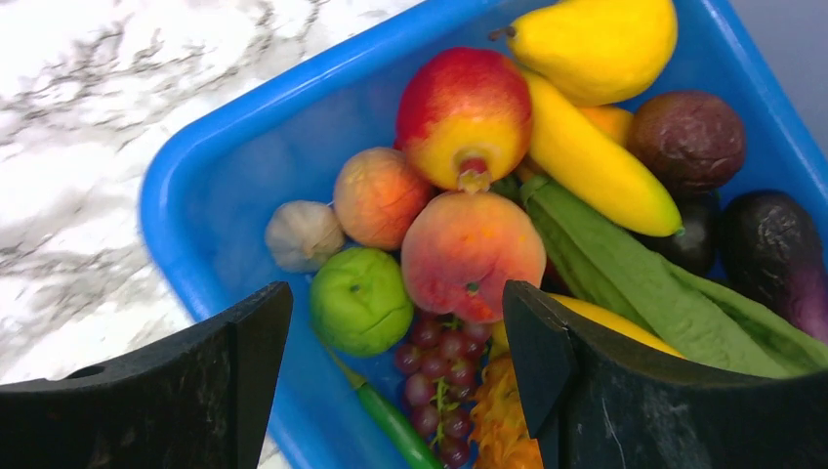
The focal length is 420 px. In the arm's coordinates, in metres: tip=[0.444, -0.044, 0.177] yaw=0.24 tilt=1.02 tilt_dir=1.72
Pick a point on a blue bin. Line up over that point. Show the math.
Blue bin: pixel (257, 156)
Where the gripper would land: (381, 292)
Offset right in the image ≈ -0.063 m
Offset up in the image ≈ 0.066 m
Image right, in the arm's axes = (cos(yaw), sin(yaw)) = (cos(0.24), sin(0.24)) = (0.971, 0.238)
Image up, in the arm's axes = (-sin(yaw), cos(yaw)) = (-0.238, 0.971)
Move = offset right × image right + offset up × image up = -0.063 × (0.971, 0.238) + 0.066 × (-0.238, 0.971) = (-0.077, 0.049) m
Goal = tip + move = (0.444, -0.044) + (-0.077, 0.049) = (0.367, 0.005) m
Distance to move = √((-0.077)² + 0.049²) = 0.091 m
Lined up before the move (within 0.02 m)? 0.091 ≥ 0.02, so no
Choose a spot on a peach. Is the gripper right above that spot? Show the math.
Peach: pixel (473, 246)
Where the gripper would land: (381, 292)
Offset right in the image ≈ 0.042 m
Offset up in the image ≈ 0.022 m
Image right, in the arm's axes = (cos(yaw), sin(yaw)) = (cos(0.24), sin(0.24)) = (0.971, 0.238)
Image up, in the arm's axes = (-sin(yaw), cos(yaw)) = (-0.238, 0.971)
Move = offset right × image right + offset up × image up = 0.042 × (0.971, 0.238) + 0.022 × (-0.238, 0.971) = (0.036, 0.031) m
Goal = tip + move = (0.444, -0.044) + (0.036, 0.031) = (0.480, -0.013) m
Distance to move = √(0.036² + 0.031²) = 0.048 m
Lined up (within 0.02 m)? 0.048 ≥ 0.02, so no
